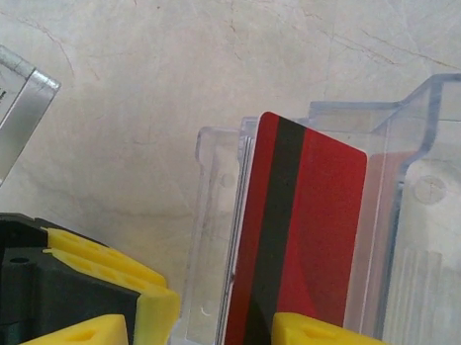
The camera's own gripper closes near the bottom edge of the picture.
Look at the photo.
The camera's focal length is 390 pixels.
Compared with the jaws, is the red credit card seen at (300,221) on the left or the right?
Right, that's it.
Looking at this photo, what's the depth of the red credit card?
3.9 inches or so.
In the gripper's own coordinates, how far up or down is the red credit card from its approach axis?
Offset is 0.8 inches up.
